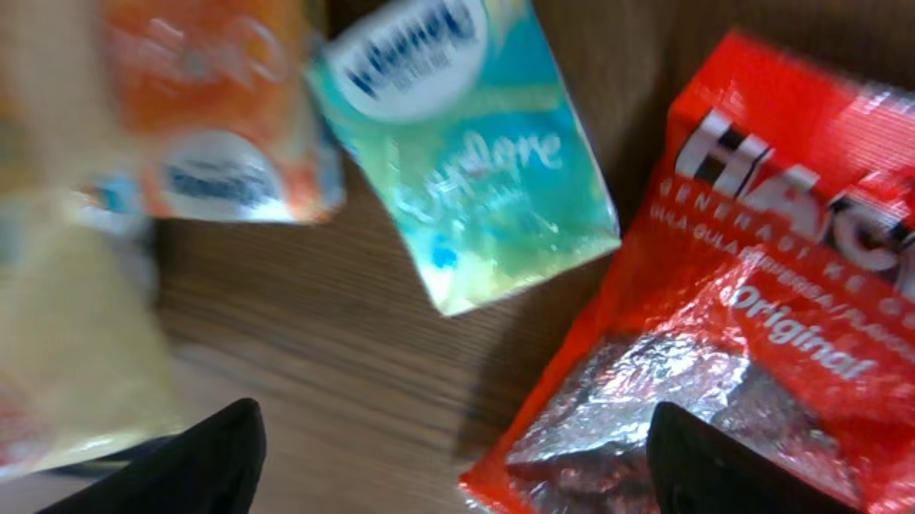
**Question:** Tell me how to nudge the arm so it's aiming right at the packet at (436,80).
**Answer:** 0.4 cm to the left; 6.3 cm up

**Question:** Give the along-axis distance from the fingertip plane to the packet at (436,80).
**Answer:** 4.3 cm

